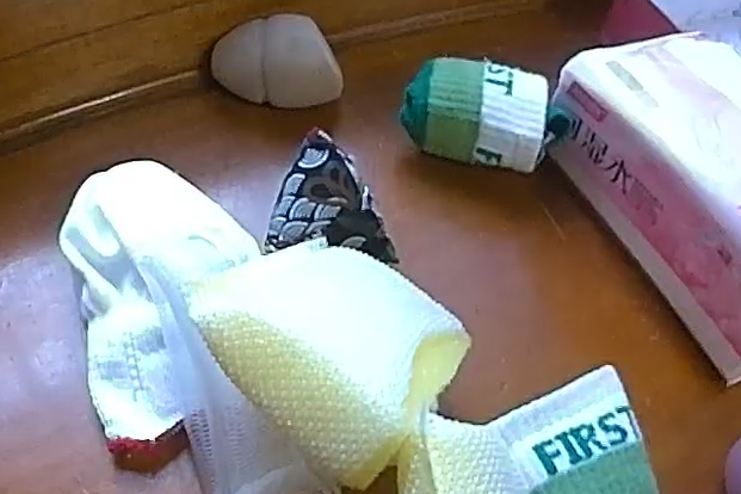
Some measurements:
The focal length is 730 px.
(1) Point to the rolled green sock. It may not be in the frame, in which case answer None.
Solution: (476, 118)
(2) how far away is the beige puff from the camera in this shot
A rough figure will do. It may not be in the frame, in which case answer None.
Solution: 29 cm or so.
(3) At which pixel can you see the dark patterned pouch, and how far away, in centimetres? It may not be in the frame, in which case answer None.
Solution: (333, 202), 25 cm
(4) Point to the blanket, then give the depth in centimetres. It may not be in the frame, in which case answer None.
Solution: None
